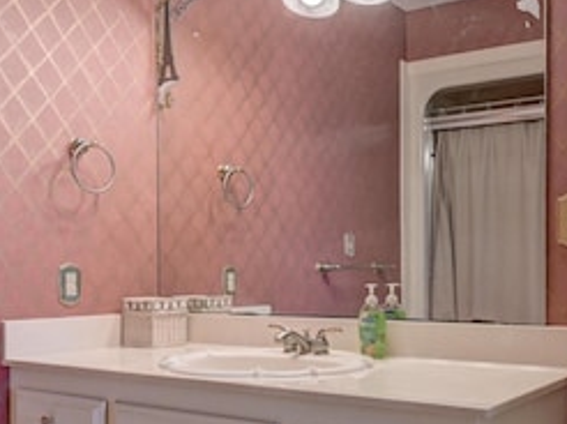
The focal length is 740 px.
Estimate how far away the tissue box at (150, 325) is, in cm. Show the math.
Edges: (120, 322), (188, 322)
Physical size ≈ 21.2 cm
Size in pixels = 188 - 120 = 68 px
Depth = focal length · physical size / size in pixels = 740 · 21.2 / 68 = 230.7 cm
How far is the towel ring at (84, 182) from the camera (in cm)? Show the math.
Edges: (91, 139), (91, 194)
Physical size ≈ 17.0 cm
Size in pixels = 194 - 139 = 55 px
Depth = focal length · physical size / size in pixels = 740 · 17.0 / 55 = 228.7 cm
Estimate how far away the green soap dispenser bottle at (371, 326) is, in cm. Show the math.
Edges: (372, 283), (374, 359)
Physical size ≈ 20.2 cm
Size in pixels = √((374 - 372)² + (359 - 283)²) = 76 px
Depth = focal length · physical size / size in pixels = 740 · 20.2 / 76 = 196.7 cm
